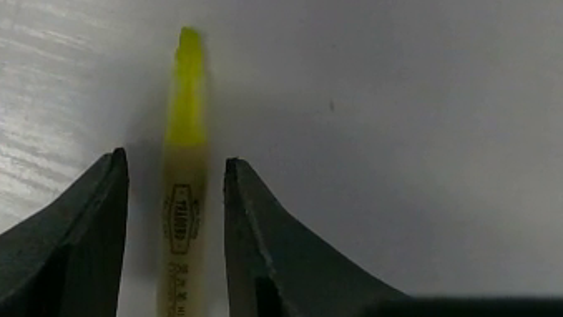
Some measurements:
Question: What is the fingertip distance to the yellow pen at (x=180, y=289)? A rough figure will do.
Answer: 3 cm.

